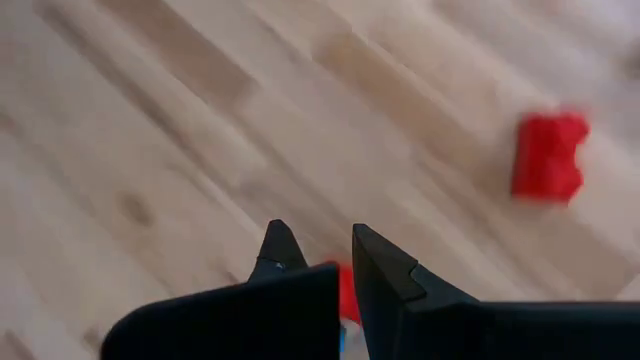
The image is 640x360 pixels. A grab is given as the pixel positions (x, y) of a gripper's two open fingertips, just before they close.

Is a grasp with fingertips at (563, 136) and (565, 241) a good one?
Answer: No

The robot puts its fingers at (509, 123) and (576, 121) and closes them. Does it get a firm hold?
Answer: Yes

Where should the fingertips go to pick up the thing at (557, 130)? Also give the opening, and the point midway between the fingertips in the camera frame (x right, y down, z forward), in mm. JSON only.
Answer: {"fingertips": [[488, 147], [594, 179]], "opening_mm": 74, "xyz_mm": [152, -12, 230]}

